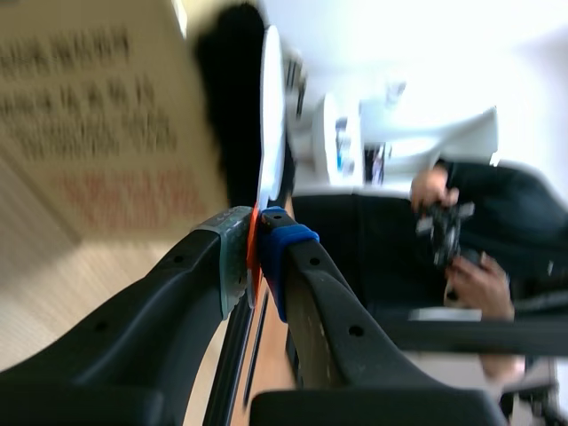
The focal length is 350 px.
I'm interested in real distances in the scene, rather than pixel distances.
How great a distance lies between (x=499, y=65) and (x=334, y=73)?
3.486 ft

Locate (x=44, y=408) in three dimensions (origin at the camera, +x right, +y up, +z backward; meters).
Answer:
(-0.030, -0.024, -0.041)

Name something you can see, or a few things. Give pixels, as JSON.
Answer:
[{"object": "white disc", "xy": [271, 115]}]

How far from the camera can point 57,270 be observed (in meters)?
0.179

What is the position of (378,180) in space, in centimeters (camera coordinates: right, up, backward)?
(69.6, 23.7, -272.2)

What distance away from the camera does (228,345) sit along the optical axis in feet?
1.289

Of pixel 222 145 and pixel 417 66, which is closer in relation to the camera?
pixel 222 145

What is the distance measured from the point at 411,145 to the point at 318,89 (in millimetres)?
846

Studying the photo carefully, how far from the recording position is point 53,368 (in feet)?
0.175

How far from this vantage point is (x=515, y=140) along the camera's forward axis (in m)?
2.230

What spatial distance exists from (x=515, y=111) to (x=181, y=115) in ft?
8.657

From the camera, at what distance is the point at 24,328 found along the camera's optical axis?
16.1cm

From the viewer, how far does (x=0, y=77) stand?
12.2 cm

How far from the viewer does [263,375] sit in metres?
0.509

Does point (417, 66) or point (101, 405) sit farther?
point (417, 66)

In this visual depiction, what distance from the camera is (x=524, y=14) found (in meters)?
1.730

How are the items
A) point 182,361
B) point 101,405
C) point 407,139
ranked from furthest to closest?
point 407,139 > point 182,361 > point 101,405

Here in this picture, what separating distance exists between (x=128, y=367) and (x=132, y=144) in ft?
0.321
